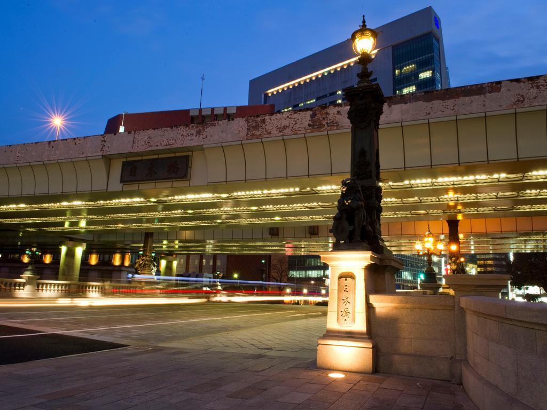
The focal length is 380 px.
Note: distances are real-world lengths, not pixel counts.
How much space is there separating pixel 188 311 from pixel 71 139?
1183 cm

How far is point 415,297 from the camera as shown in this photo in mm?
6473

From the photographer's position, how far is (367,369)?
6359 millimetres

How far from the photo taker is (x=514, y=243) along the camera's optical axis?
1275 inches

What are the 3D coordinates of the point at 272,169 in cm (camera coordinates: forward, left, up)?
(1516, 3, 140)

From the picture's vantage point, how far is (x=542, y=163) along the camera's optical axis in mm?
12367

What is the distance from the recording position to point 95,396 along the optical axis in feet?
15.5

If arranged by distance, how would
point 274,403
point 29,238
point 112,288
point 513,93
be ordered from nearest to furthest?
point 274,403 → point 513,93 → point 112,288 → point 29,238

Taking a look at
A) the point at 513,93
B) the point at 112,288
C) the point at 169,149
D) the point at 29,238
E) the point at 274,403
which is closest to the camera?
the point at 274,403

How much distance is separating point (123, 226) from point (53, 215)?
609cm

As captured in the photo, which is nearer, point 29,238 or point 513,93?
point 513,93

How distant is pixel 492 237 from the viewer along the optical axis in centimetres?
2827

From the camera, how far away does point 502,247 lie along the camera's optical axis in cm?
3528

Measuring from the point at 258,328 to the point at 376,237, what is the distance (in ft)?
26.8

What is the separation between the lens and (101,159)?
58.3ft

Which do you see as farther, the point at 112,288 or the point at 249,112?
the point at 249,112

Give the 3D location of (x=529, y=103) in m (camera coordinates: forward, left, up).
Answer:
(11.39, -7.59, 3.02)

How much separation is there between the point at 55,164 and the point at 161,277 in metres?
24.4

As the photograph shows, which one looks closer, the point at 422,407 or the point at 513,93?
the point at 422,407

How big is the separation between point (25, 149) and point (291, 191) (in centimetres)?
1336

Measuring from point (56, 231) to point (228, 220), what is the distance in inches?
788

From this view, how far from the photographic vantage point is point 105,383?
5.42 metres

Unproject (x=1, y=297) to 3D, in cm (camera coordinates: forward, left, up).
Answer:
(2386, 1692, -573)
